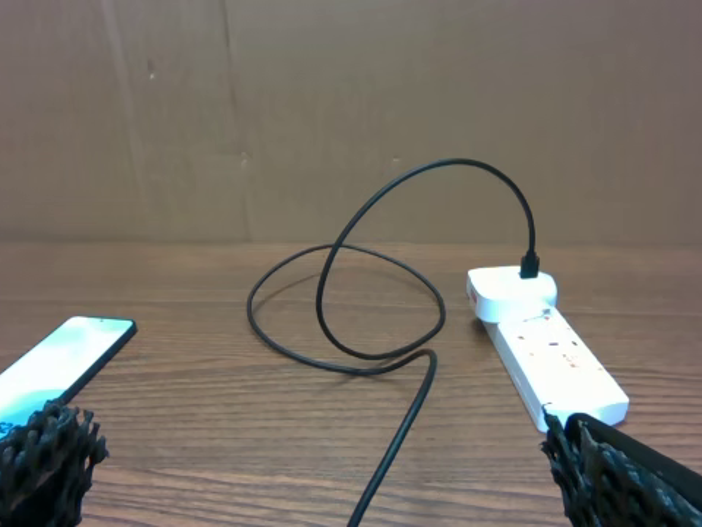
(1) How far ahead along the tool axis is the phone from the TCP?
Solution: 24 centimeters
(2) The phone: left or right of the hand?
Solution: left
